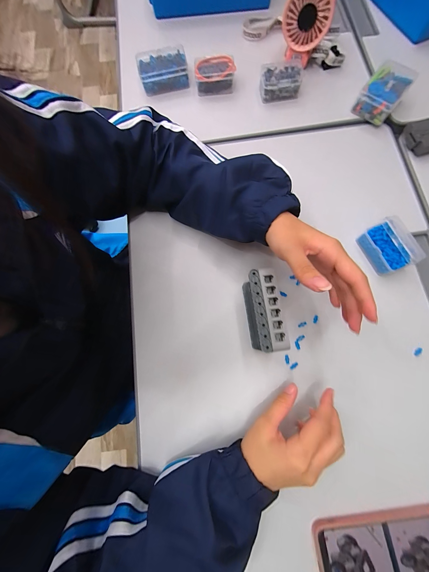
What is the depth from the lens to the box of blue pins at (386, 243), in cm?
32.7
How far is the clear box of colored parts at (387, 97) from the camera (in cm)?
39.1
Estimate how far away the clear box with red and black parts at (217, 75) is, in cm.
41.3
